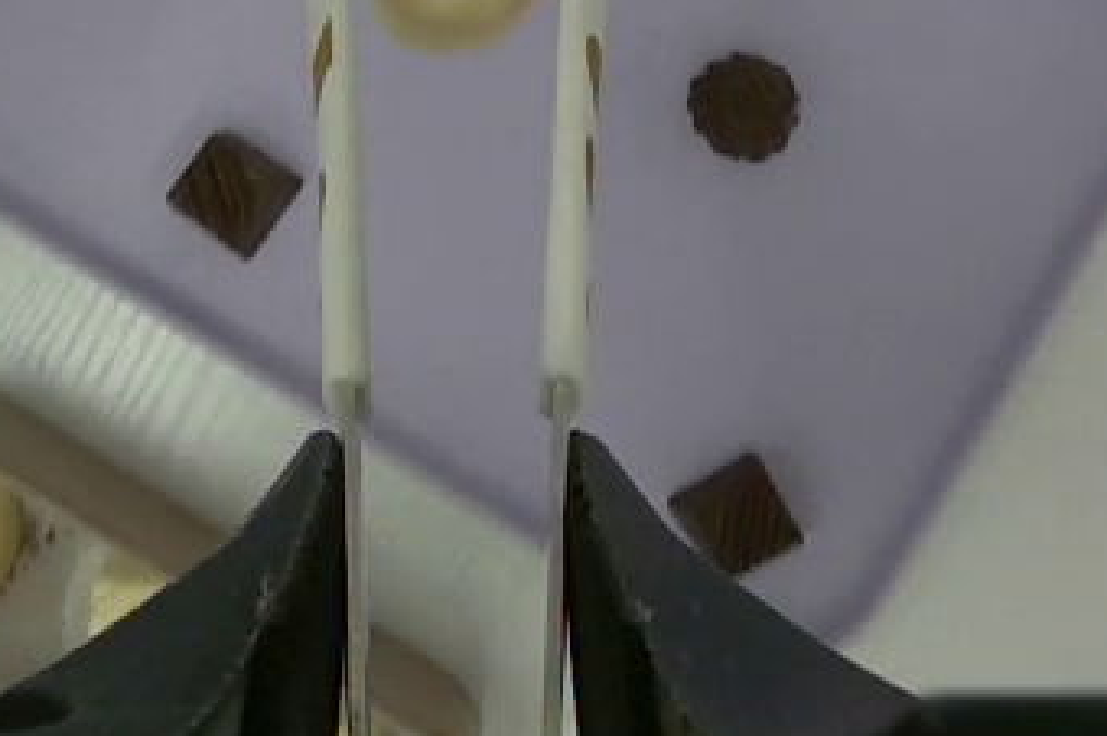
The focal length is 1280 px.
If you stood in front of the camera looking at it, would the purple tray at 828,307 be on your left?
yes
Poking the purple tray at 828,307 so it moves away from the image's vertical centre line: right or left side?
left
